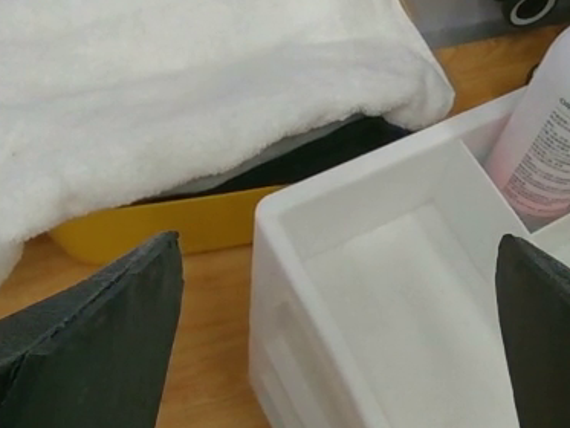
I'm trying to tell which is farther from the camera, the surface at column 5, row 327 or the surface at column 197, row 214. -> The surface at column 197, row 214.
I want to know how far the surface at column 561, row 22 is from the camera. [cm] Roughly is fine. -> 67 cm.
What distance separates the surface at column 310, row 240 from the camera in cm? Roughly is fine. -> 30 cm.
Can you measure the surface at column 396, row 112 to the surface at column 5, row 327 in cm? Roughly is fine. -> 37 cm.
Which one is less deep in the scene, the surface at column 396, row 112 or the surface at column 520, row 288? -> The surface at column 520, row 288.
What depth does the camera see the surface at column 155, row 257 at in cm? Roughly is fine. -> 13 cm.
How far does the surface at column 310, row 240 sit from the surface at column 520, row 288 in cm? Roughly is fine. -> 18 cm.
